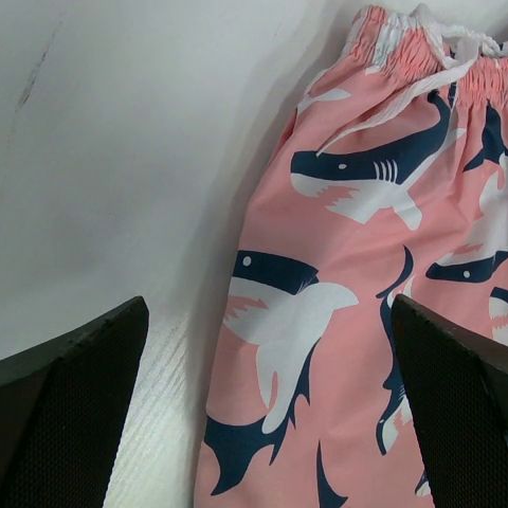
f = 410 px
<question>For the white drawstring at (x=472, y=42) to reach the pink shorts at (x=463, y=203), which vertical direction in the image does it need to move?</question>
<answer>down</answer>
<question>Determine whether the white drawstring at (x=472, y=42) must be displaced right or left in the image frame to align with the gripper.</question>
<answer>left</answer>
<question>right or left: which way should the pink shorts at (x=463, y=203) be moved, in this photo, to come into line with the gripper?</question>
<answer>left</answer>
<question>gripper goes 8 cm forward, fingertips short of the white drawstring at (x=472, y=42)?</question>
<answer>Yes</answer>
